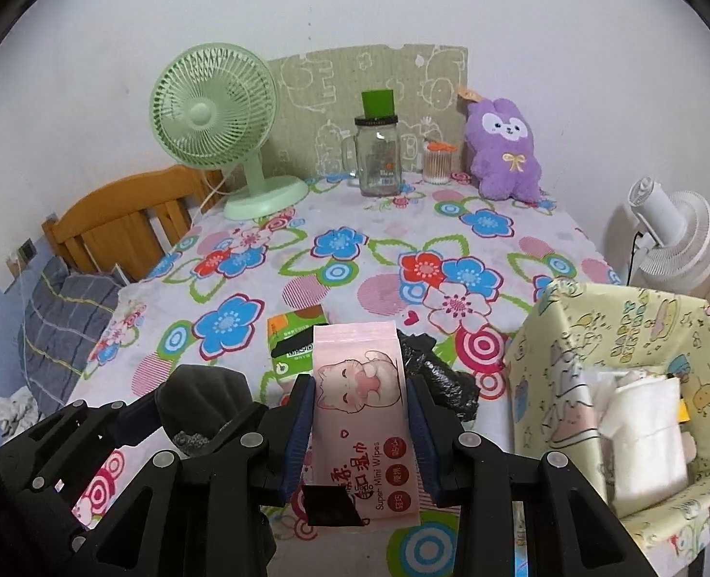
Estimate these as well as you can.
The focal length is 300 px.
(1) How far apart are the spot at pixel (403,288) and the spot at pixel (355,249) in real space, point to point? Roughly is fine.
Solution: 10 cm
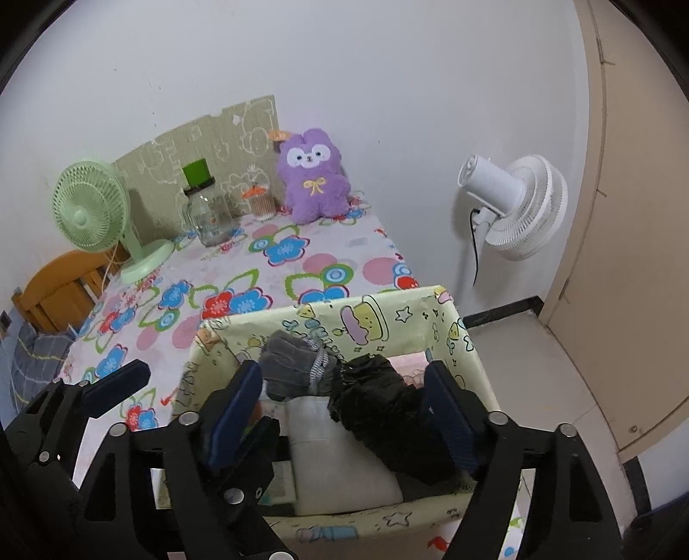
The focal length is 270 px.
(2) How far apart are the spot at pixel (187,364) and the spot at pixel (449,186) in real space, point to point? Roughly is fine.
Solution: 74 cm
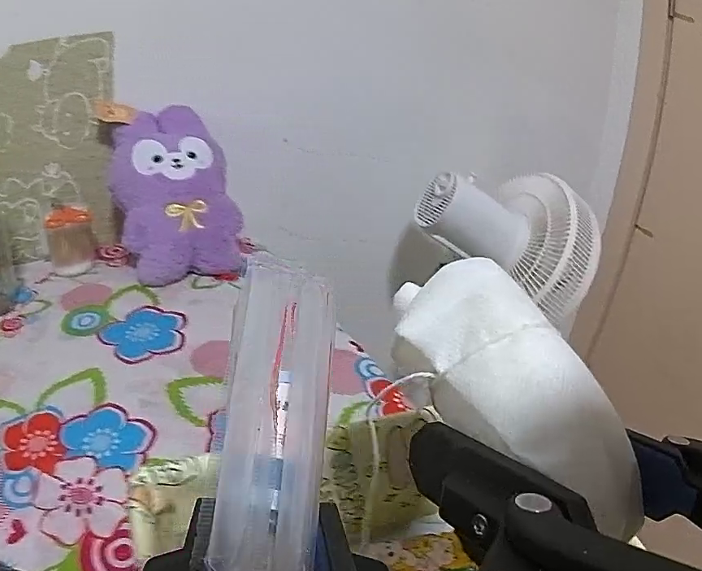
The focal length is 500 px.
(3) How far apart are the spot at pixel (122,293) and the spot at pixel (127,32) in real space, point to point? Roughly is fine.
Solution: 32 cm
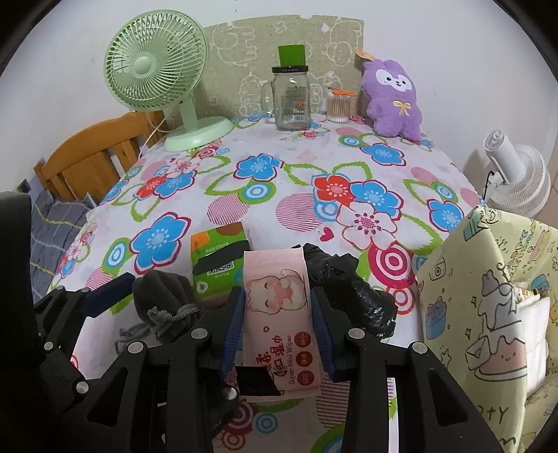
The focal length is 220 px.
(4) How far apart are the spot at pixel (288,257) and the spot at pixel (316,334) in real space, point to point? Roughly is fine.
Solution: 5 cm
